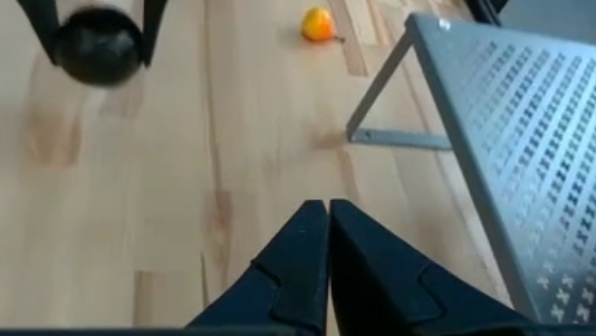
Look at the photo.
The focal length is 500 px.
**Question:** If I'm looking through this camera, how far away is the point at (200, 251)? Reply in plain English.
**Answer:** Looks like 35.1 centimeters.

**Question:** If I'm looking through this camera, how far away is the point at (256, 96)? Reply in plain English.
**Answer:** Looks like 45.1 centimeters.

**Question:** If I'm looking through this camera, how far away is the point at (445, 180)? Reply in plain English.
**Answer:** Looks like 46.1 centimeters.

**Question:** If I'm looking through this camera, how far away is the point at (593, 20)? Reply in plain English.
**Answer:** Looks like 265.1 centimeters.

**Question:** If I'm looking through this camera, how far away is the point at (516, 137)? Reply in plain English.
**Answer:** Looks like 30.9 centimeters.

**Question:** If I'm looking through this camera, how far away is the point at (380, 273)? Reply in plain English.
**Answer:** Looks like 7.3 centimeters.

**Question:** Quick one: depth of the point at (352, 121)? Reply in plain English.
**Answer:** It's roughly 44.4 centimeters from the lens.

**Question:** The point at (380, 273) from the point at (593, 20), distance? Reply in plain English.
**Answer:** Best guess: 311.7 centimeters.

